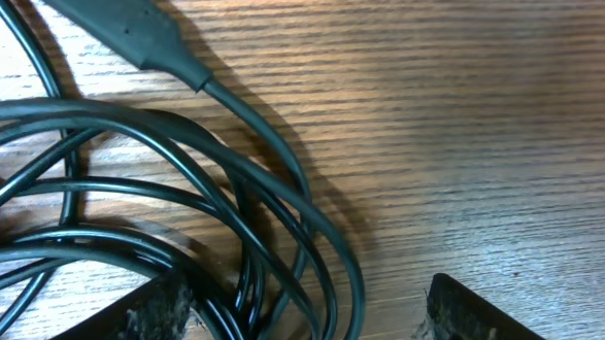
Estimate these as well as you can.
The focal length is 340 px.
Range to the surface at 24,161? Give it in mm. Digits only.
88

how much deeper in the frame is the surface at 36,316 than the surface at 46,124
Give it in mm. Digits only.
22

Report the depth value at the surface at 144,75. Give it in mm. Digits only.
86

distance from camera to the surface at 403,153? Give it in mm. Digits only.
101

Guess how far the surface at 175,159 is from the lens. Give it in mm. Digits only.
81

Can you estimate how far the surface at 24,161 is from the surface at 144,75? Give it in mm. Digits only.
39

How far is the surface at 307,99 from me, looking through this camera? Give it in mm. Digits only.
92

